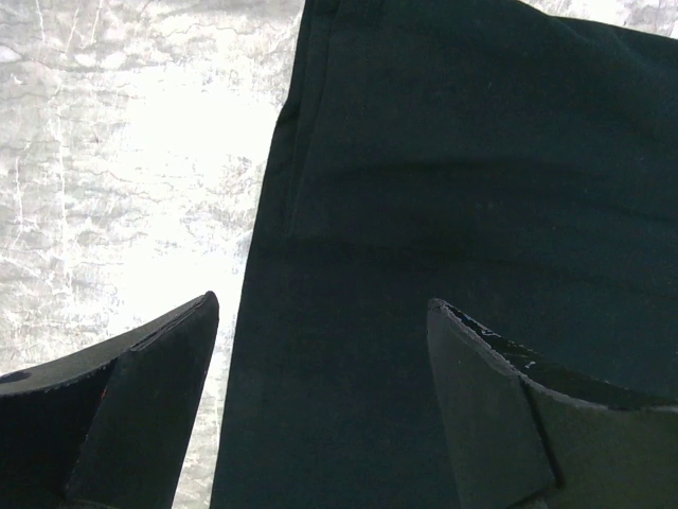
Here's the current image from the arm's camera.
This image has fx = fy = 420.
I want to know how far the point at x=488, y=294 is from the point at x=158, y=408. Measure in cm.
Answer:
Looks like 20.1 cm.
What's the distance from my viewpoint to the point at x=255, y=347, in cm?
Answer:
It's roughly 24.8 cm from the lens.
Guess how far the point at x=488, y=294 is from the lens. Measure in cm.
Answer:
Somewhere near 25.0 cm.
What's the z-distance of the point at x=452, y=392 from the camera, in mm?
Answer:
116 mm, roughly.
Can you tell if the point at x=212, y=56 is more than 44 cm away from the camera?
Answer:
no
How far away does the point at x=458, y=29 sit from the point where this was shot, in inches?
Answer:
Roughly 8.4 in from the viewpoint.
